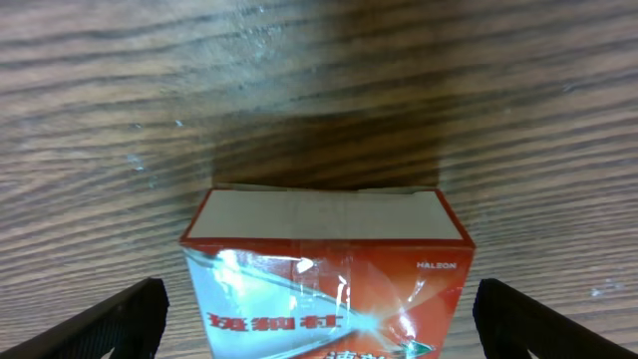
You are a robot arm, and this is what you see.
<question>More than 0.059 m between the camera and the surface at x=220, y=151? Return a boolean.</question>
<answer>True</answer>
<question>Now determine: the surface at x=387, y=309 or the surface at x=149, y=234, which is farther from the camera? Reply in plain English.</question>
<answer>Looks like the surface at x=149, y=234.</answer>
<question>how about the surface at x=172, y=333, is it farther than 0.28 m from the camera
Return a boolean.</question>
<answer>False</answer>
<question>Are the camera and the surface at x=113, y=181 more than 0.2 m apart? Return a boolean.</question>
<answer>False</answer>
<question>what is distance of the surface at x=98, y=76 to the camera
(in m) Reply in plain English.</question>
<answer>It's 0.085 m away.</answer>
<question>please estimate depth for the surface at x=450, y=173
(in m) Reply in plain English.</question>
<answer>I'd say 0.096 m.</answer>
